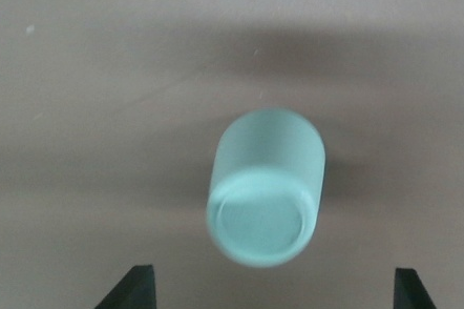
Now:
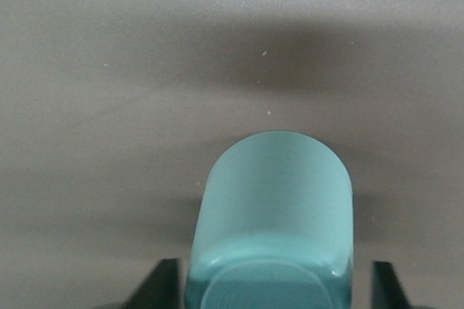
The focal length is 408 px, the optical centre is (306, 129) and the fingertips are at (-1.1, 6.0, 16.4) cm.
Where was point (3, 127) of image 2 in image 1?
[64, 114]
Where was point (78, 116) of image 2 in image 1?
[120, 103]
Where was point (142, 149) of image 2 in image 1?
[168, 126]
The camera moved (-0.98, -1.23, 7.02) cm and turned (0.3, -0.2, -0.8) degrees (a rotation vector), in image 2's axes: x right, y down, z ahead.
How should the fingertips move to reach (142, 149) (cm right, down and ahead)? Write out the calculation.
In image 1: (168, 126)
Lens distortion: small
Without the rotation = (168, 126) rotated by (-0.3, 0.2, 0.8) degrees = (170, 126)
Shift in x = 170 - 142 = 28 px
Pixels from centre = 170 - 306 = -136 px
Depth = (focal length · move right - pixels from centre · move ahead) / shift = (408 · (-0.98) - (-136) · 7.02) / 28 = (-399.84 - (-954.72)) / 28 = 554.88 / 28 = 19.8 cm
Right of the camera = (x - centre x) · depth / focal length = (142 - 306) · 19.8 / 408 = -8.0 cm
Down from the camera = (y - centre y) · depth / focal length = (149 - 129) · 19.8 / 408 = 1.0 cm
Offset = (right, down, depth) - fingertips = (-8.0, 1.0, 19.8) - (-1.1, 6.0, 16.4) = (-6.9, -5.0, 3.4) cm
Between the fingers? no
